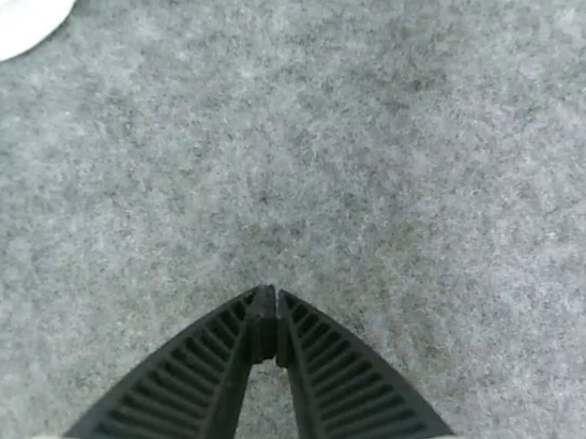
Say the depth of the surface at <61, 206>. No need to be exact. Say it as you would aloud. One hundred thirty-seven millimetres.
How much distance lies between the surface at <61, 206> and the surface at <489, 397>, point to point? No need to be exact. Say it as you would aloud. One hundred thirty-two millimetres.
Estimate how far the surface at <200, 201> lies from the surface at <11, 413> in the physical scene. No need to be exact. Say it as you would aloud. Seventy-six millimetres.
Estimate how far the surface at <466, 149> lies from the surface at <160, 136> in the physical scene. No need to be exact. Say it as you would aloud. Ninety millimetres.
